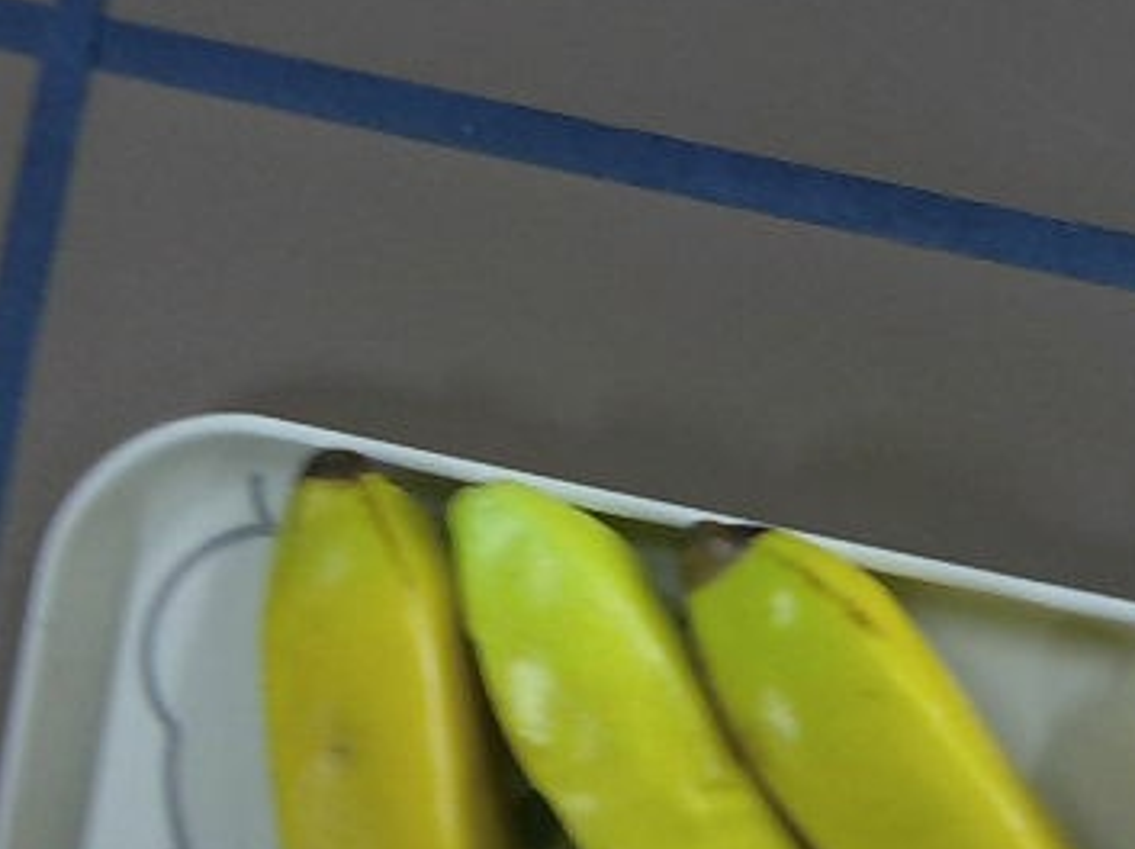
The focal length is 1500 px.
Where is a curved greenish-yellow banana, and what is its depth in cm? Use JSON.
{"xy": [599, 702], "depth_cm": 22.8}
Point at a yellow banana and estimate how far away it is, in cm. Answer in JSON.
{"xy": [850, 712], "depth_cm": 22.3}
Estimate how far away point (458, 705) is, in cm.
23.1
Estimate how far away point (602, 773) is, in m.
0.23
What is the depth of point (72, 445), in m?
0.27
